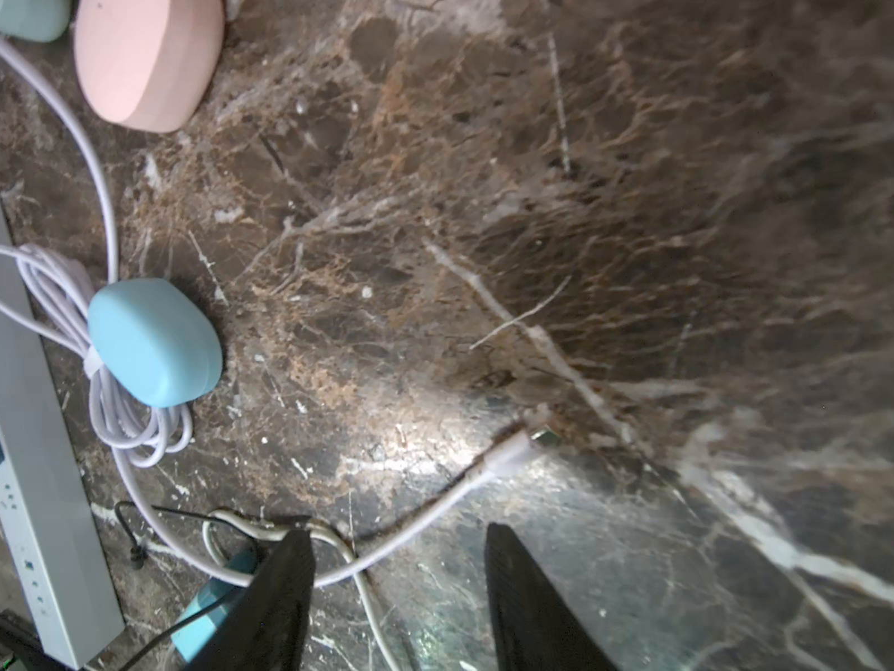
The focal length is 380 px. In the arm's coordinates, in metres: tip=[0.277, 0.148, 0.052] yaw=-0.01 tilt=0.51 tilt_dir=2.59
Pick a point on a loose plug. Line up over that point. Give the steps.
Loose plug: pixel (520, 450)
Spot straight below the gripper: (452, 463)
Error right in the picture ≈ 0.024 m
Error up in the picture ≈ 0.014 m
Picture right, in the arm's axes = (cos(yaw), sin(yaw)) = (cos(-0.01), sin(-0.01)) = (1.000, -0.010)
Picture up, in the arm's axes = (-sin(yaw), cos(yaw)) = (0.010, 1.000)
Move = error right × picture right + error up × picture up = 0.024 × (1.000, -0.010) + 0.014 × (0.010, 1.000) = (0.024, 0.014) m
Goal = tip + move = (0.277, 0.148) + (0.024, 0.014) = (0.301, 0.162) m
Distance to move = √(0.024² + 0.014²) = 0.028 m
Lined up before the move (within 0.02 m)? 0.028 ≥ 0.02, so no
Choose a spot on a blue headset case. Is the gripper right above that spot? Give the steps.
Blue headset case: pixel (152, 343)
Spot straight below the gripper: (452, 463)
Error right in the picture ≈ -0.113 m
Error up in the picture ≈ 0.035 m
Picture right, in the arm's axes = (cos(yaw), sin(yaw)) = (cos(-0.01), sin(-0.01)) = (1.000, -0.010)
Picture up, in the arm's axes = (-sin(yaw), cos(yaw)) = (0.010, 1.000)
Move = error right × picture right + error up × picture up = -0.113 × (1.000, -0.010) + 0.035 × (0.010, 1.000) = (-0.113, 0.036) m
Goal = tip + move = (0.277, 0.148) + (-0.113, 0.036) = (0.164, 0.184) m
Distance to move = √((-0.113)² + 0.036²) = 0.119 m
Lined up (within 0.02 m)? 0.119 ≥ 0.02, so no
